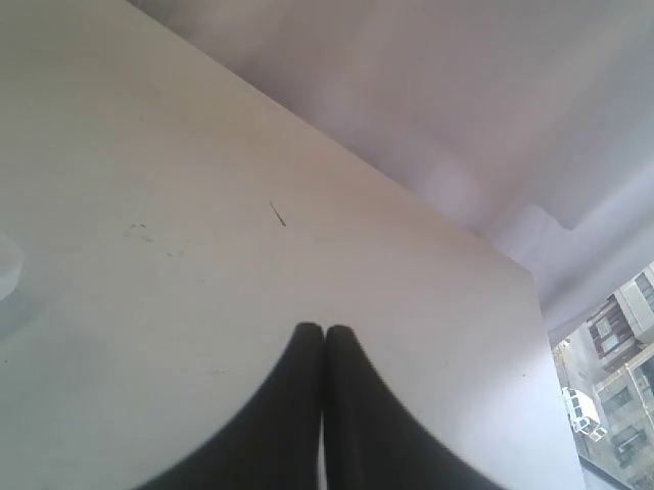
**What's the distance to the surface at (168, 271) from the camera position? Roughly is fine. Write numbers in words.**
Three hundred fifty-seven millimetres

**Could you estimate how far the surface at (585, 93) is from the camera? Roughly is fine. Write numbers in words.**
Six hundred thirty-six millimetres

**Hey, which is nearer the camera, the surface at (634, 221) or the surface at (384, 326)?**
The surface at (384, 326)

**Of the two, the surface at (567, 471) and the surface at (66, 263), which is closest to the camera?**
The surface at (66, 263)

